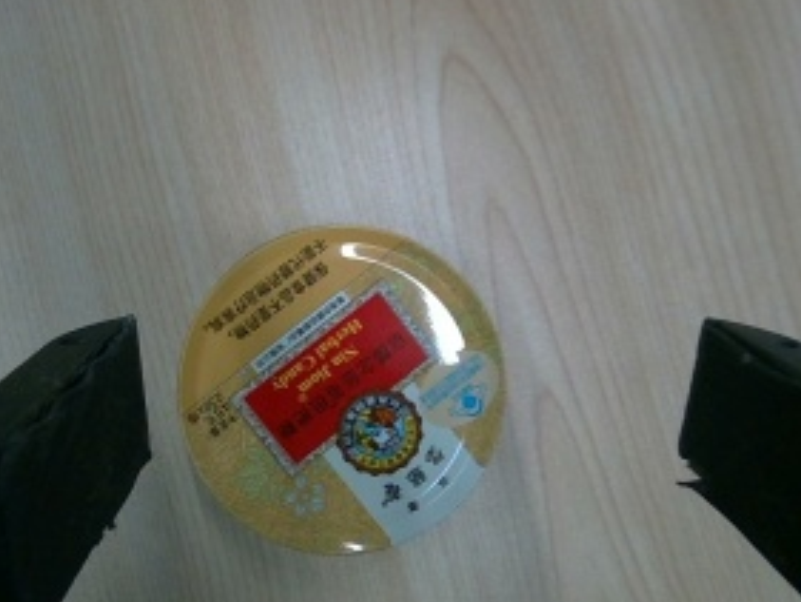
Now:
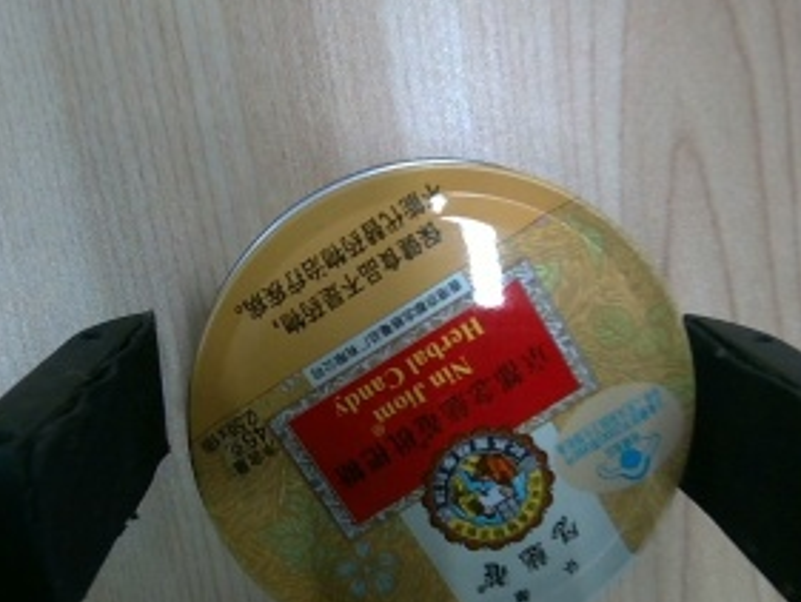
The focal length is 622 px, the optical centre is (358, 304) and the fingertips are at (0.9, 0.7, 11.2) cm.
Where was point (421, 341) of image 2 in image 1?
[323, 337]
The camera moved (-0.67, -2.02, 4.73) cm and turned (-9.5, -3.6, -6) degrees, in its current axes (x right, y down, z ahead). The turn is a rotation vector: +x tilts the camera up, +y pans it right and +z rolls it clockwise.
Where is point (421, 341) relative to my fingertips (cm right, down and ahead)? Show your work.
Same point in image 1: (323, 337)
Lens distortion: small
With the camera's turn undone = (323, 337) rotated by (9.5, 3.6, 6) degrees = (364, 232)
Shift in y = 232 - 341 = -109 px
Pixels from centre = 232 - 304 = -72 px
Depth = (focal length · move down - pixels from centre · move ahead) / shift = (622 · (-2.02) - (-72) · 4.73) / (-109) = (-1256.44 - (-340.56)) / (-109) = -915.88 / (-109) = 8.4 cm
Right of the camera = (x - centre x) · depth / focal length = (421 - 358) · 8.4 / 622 = 0.9 cm
Down from the camera = (y - centre y) · depth / focal length = (341 - 304) · 8.4 / 622 = 0.5 cm
Offset = (right, down, depth) - fingertips = (0.9, 0.5, 8.4) - (0.9, 0.7, 11.2) = (0.0, -0.2, -2.8) cm
Between the fingers? maybe
